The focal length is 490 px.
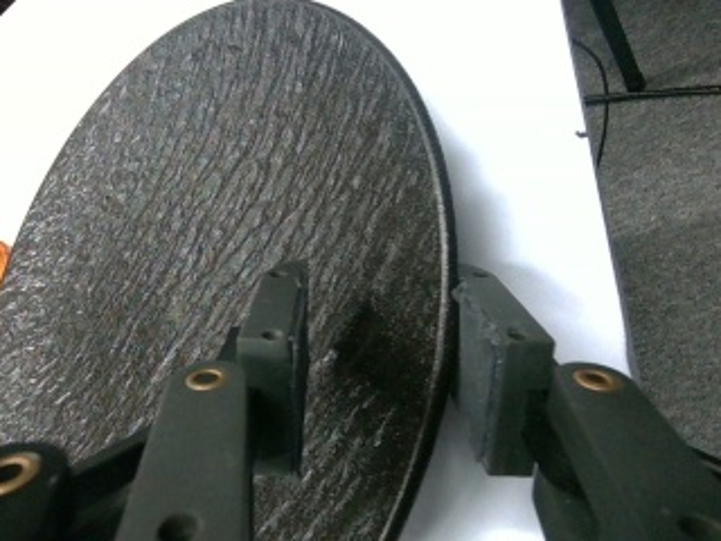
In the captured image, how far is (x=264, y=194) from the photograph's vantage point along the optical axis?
0.13 metres

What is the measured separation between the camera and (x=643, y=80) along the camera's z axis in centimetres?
81.0

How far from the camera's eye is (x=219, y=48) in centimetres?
16.1

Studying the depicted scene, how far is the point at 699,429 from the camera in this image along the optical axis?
66.0 centimetres

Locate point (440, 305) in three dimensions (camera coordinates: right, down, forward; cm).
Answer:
(1.4, 0.6, 8.6)

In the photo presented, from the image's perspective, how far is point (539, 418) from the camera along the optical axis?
7.2cm

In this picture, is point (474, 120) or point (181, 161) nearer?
point (474, 120)

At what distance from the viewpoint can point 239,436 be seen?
59 mm

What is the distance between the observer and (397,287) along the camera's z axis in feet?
0.31

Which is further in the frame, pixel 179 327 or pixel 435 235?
pixel 179 327

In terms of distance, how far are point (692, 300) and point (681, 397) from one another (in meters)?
0.13

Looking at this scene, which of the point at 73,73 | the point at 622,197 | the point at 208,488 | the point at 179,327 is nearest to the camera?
the point at 208,488

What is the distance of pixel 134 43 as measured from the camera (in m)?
0.24

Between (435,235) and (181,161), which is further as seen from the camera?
(181,161)

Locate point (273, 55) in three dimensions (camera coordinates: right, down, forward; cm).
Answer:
(-2.5, -6.1, 13.8)

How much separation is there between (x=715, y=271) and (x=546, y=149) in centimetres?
73.2

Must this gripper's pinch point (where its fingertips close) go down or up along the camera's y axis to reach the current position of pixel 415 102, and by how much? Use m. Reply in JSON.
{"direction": "up", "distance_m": 0.042}

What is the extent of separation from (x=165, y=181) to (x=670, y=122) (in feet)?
2.76

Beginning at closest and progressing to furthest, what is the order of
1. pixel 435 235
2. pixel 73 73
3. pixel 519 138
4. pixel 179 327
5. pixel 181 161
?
pixel 435 235 → pixel 519 138 → pixel 179 327 → pixel 181 161 → pixel 73 73

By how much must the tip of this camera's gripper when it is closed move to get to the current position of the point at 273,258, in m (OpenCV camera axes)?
(-0.024, -0.012, 0.007)

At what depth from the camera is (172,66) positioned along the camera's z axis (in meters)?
0.17

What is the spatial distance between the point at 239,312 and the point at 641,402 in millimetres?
89

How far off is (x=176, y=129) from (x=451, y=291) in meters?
0.13

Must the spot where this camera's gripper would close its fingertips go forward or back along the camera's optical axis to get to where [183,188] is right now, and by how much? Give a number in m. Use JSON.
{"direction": "forward", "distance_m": 0.049}

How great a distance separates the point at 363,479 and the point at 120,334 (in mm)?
110

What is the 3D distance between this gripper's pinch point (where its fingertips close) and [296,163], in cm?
4.3

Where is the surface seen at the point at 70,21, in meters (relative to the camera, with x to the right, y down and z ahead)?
(-0.182, -0.157, 0.295)
